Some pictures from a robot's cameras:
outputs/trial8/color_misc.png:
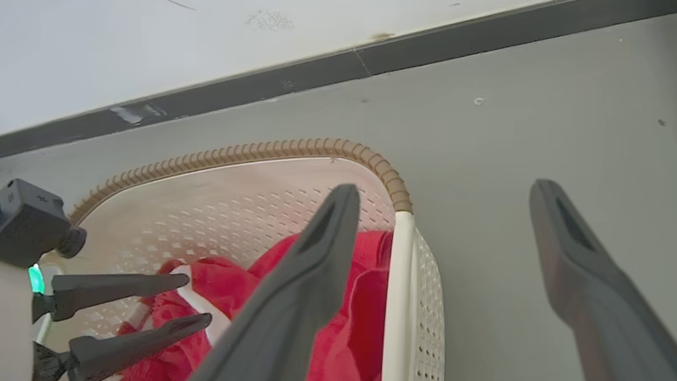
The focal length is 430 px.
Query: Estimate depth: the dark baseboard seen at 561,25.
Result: 40.1 cm
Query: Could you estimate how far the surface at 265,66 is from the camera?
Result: 52.8 cm
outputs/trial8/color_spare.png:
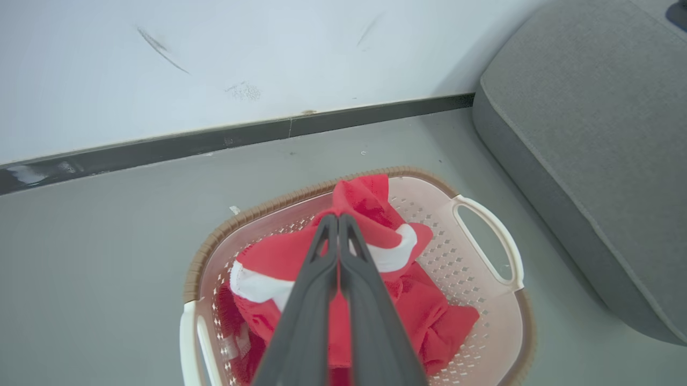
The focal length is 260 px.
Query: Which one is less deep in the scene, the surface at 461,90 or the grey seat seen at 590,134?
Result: the grey seat seen at 590,134
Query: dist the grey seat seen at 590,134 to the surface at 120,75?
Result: 62.0 cm
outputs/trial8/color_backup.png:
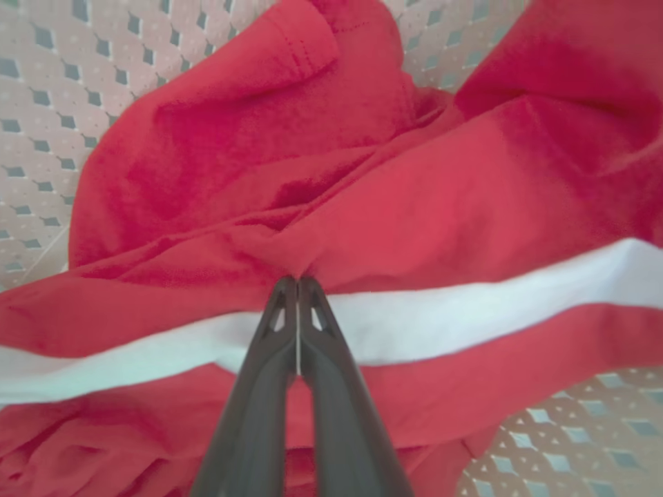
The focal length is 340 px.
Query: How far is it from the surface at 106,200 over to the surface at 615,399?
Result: 19.6 cm
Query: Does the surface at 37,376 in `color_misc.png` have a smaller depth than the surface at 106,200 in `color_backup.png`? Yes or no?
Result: no
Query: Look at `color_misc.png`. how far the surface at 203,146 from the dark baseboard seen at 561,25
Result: 45.3 cm
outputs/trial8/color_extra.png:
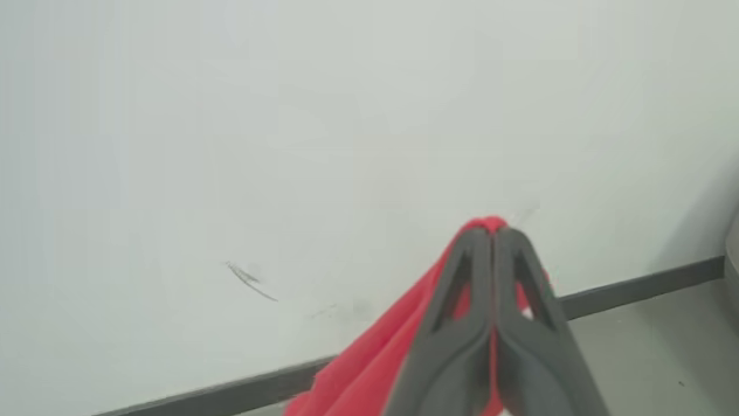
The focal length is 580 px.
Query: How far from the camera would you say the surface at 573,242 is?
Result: 60.2 cm
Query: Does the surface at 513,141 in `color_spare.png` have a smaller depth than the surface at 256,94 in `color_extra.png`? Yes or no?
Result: no
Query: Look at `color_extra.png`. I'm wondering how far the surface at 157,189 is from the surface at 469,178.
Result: 23.9 cm
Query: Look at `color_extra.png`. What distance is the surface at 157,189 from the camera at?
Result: 43.2 cm
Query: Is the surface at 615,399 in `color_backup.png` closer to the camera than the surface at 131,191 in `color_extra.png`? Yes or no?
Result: yes
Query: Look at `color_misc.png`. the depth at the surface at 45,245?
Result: 24.2 cm
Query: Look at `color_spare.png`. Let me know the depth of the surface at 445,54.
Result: 47.5 cm
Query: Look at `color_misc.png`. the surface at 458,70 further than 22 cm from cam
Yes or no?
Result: yes
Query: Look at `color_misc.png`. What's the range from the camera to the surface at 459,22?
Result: 42.5 cm
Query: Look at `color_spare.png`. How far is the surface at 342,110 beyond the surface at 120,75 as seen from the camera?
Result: 21.4 cm
